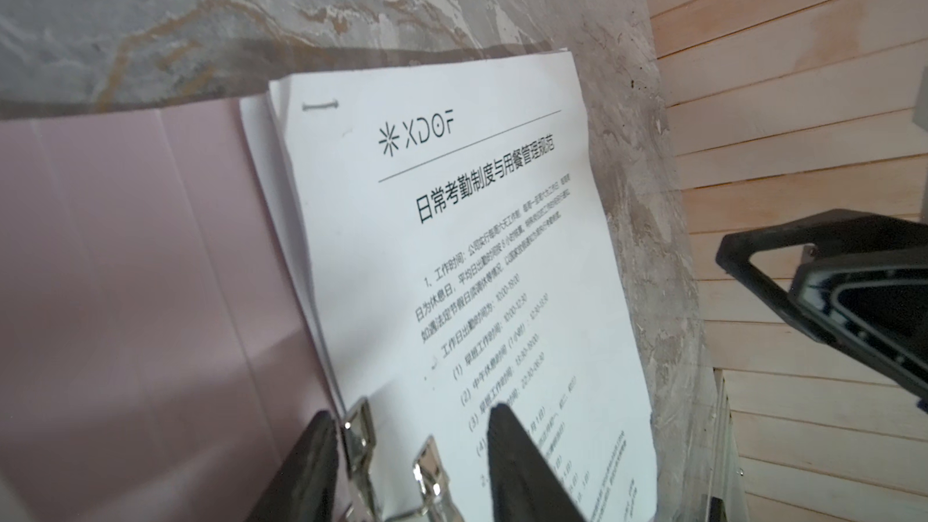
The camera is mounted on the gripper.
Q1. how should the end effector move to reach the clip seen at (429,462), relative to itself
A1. right 6 millimeters, down 33 millimeters, forward 14 millimeters

